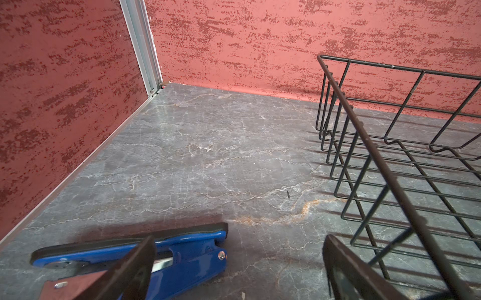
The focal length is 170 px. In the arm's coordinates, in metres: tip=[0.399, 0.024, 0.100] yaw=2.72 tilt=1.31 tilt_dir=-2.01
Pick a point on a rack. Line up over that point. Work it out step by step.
Rack: at (406, 181)
Where the gripper would land: (230, 287)
Gap right in the picture ≈ 0.256 m
Gap up in the picture ≈ 0.117 m
Picture right, in the arm's axes = (cos(yaw), sin(yaw)) = (cos(2.72), sin(2.72)) = (-0.912, 0.409)
Picture up, in the arm's axes = (-sin(yaw), cos(yaw)) = (-0.409, -0.912)
Move = gap right × picture right + gap up × picture up = 0.256 × (-0.912, 0.409) + 0.117 × (-0.409, -0.912) = (-0.281, -0.002) m
Target = tip + move = (0.399, 0.024) + (-0.281, -0.002) = (0.118, 0.022) m
Distance to move = √((-0.281)² + (-0.002)²) = 0.281 m
Lined up to begin with (within 0.02 m)? 0.281 ≥ 0.02, so no
